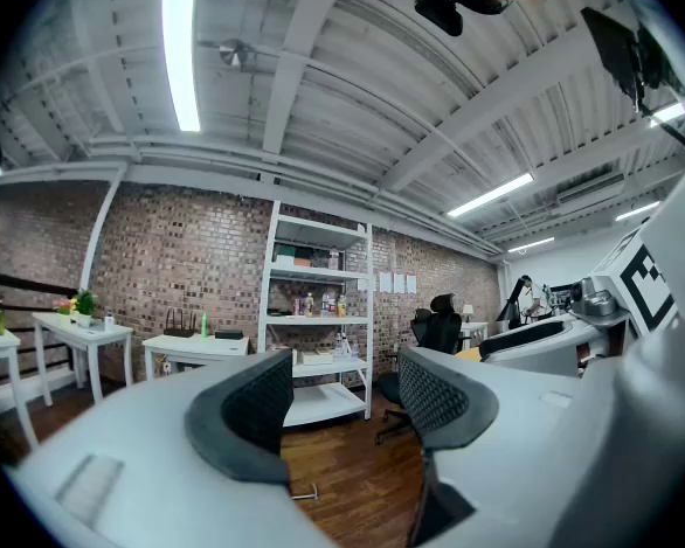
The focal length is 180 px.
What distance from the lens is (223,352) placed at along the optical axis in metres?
1.128

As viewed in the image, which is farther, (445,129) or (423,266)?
(423,266)

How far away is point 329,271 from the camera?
151.4 cm

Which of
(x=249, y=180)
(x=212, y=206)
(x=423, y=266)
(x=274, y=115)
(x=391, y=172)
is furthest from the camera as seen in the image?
(x=423, y=266)

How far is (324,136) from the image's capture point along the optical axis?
165.0 cm

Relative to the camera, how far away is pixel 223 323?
5.254 feet

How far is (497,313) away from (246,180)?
22.946 feet

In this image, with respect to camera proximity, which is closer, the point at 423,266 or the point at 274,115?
the point at 274,115

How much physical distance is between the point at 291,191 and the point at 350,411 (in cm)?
252.5

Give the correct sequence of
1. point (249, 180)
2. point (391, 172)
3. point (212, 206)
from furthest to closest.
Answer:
point (391, 172)
point (249, 180)
point (212, 206)

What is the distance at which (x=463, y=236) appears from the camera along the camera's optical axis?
125.40 inches

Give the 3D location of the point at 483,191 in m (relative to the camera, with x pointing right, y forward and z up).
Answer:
(2.296, 2.225, 1.349)

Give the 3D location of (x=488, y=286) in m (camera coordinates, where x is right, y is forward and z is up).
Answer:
(4.240, 4.250, -0.420)

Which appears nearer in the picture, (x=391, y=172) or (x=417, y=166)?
(x=417, y=166)

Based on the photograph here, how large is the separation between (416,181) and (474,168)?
841 mm

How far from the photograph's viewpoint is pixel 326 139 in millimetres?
1703

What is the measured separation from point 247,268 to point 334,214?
4.281 ft

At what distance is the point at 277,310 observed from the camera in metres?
1.669

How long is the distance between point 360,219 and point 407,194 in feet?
3.152

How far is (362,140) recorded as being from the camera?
1.696m

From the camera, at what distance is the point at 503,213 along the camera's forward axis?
2.764m

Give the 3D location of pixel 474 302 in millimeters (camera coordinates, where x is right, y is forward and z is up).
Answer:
(3227, 3708, -727)

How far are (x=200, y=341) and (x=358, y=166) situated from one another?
261.3cm
